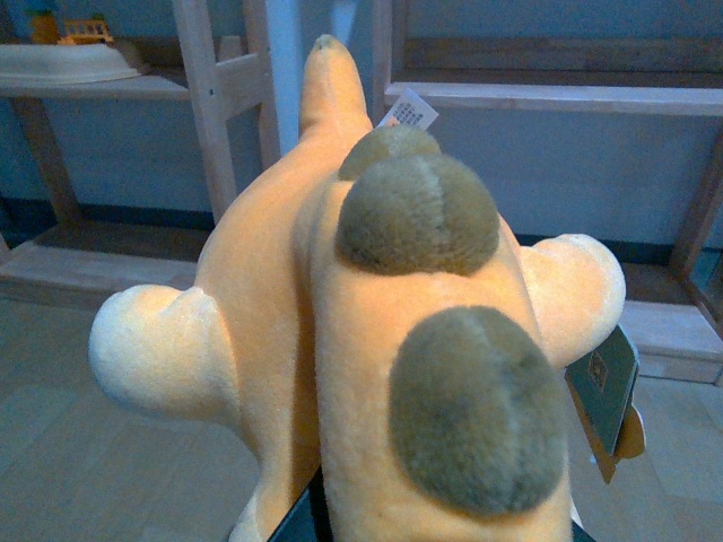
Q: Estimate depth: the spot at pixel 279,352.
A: ~0.117 m.
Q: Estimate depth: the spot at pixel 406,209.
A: ~0.062 m.
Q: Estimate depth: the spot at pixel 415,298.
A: ~0.062 m.
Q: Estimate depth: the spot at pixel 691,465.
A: ~0.678 m.
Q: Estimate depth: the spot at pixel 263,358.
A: ~0.120 m.
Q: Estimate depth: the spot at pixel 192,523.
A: ~0.611 m.
